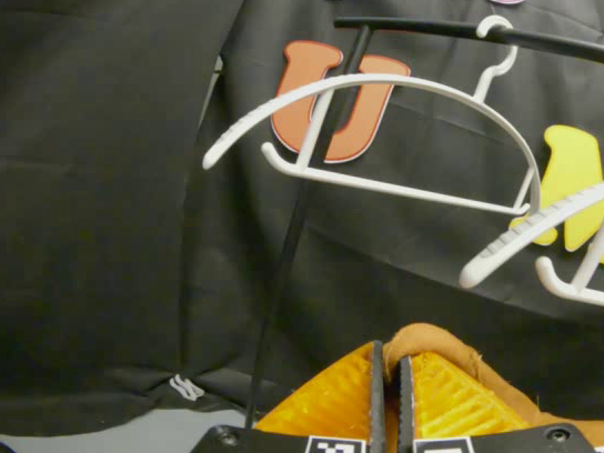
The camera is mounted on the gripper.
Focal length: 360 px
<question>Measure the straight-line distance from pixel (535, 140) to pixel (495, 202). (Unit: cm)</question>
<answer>16.9 cm</answer>
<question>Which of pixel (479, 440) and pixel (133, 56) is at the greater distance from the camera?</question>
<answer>Pixel (133, 56)</answer>
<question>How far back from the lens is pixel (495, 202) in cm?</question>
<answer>63.3 cm</answer>
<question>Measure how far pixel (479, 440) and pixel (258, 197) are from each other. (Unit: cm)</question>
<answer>79.5 cm</answer>
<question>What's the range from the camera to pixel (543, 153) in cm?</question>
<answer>57.7 cm</answer>
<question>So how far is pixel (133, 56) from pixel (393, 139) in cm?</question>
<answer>62.0 cm</answer>
